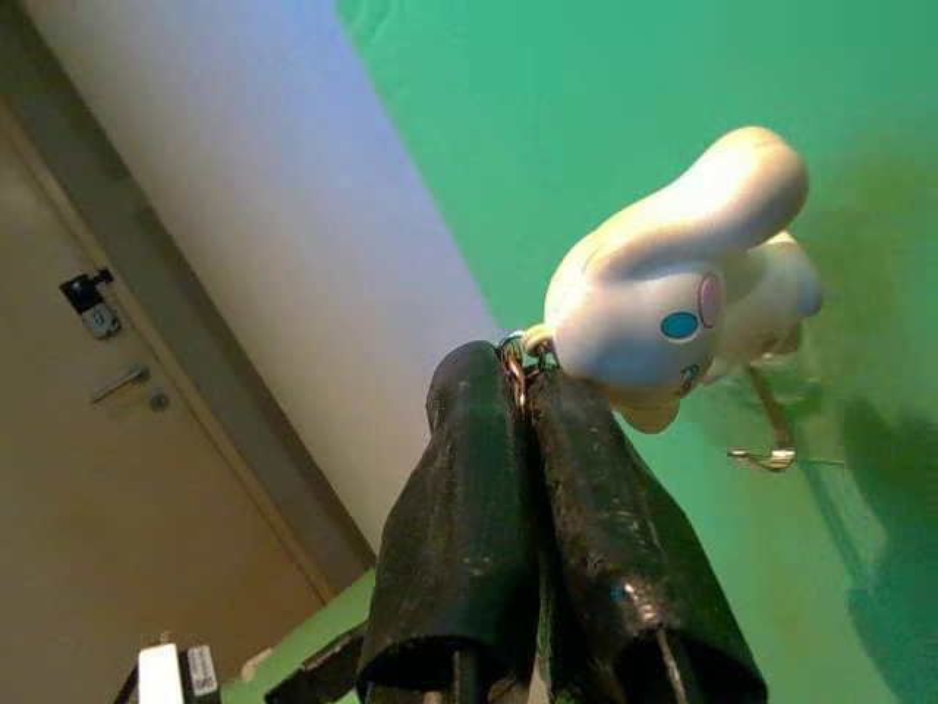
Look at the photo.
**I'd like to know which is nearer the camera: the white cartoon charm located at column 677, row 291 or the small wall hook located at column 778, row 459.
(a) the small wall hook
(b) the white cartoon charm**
b

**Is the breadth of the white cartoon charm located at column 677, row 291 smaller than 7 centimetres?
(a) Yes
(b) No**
a

